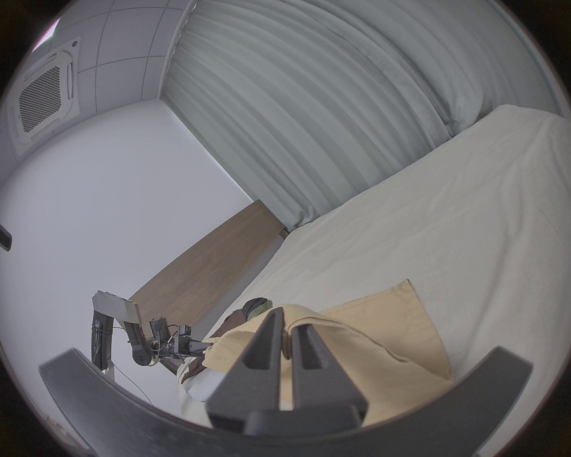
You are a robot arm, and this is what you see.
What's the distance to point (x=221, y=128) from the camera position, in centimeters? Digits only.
123.1
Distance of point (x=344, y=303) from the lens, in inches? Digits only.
13.6
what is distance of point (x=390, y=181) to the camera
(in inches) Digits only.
30.2
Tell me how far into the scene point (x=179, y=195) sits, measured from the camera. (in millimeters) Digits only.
1145
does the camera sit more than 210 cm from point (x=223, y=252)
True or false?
False.
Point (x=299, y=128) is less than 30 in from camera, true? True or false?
False.
